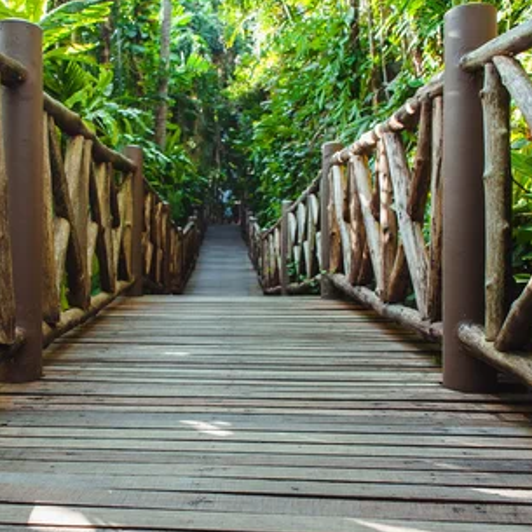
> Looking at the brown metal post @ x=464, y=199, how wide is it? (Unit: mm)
118 mm.
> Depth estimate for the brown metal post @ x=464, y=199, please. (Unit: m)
2.855 m.
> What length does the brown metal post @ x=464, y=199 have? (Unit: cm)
117.3 cm.
